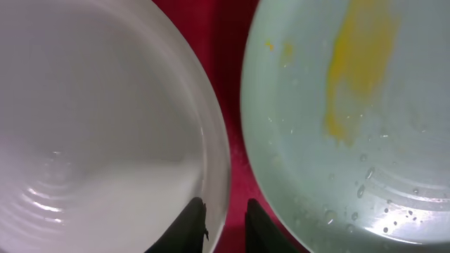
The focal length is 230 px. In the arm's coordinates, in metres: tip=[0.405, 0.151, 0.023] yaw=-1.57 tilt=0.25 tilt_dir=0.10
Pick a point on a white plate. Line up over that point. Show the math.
White plate: pixel (114, 145)
Where the gripper would land: (224, 182)
Offset right in the picture ~ -0.058 m
Offset up in the picture ~ 0.019 m
Picture right, in the arm's axes = (cos(yaw), sin(yaw)) = (cos(-1.57), sin(-1.57)) = (0.001, -1.000)
Picture up, in the arm's axes = (-sin(yaw), cos(yaw)) = (1.000, 0.001)
Move = offset right * picture right + offset up * picture up = -0.058 * (0.001, -1.000) + 0.019 * (1.000, 0.001) = (0.019, 0.058) m
Target = tip + move = (0.405, 0.151) + (0.019, 0.058) = (0.424, 0.209) m
Length of the move = sqrt(0.019**2 + 0.058**2) = 0.061 m
Lined up to begin with (within 0.02 m)? 0.061 >= 0.02, so no
